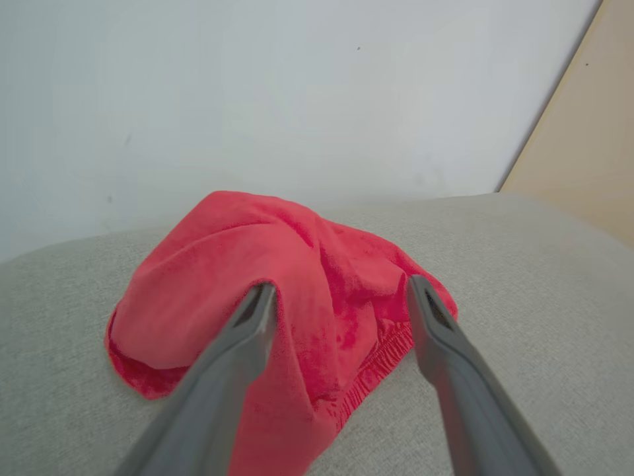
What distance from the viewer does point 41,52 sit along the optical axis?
39.7 centimetres

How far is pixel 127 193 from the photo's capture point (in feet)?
1.74

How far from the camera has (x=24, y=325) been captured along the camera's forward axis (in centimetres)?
22.2

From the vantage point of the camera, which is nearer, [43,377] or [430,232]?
[43,377]

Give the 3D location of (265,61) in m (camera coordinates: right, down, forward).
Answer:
(-0.078, -0.271, 0.523)

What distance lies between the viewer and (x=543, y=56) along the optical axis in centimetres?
75.7

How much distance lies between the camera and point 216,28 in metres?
0.47

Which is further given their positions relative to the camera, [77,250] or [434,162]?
[434,162]

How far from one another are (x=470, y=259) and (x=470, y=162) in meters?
0.68

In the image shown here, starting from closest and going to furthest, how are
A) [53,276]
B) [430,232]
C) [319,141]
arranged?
[53,276] < [430,232] < [319,141]

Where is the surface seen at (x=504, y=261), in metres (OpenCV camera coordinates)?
(0.230, 0.028, 0.373)

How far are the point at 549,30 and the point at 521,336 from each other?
0.80m

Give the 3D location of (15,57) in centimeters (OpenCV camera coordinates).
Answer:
(-34.0, -20.3, 38.8)

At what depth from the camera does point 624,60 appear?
63.0 cm

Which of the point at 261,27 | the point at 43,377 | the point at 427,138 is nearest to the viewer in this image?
the point at 43,377

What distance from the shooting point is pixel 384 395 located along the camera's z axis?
0.19m

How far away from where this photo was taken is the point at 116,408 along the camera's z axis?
17.5 centimetres

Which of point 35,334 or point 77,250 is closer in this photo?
point 35,334

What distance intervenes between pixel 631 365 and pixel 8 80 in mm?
724

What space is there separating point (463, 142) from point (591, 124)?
0.957ft

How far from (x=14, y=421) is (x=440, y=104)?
831 mm

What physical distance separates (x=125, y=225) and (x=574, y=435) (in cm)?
62.9

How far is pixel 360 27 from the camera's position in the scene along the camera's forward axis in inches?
21.99
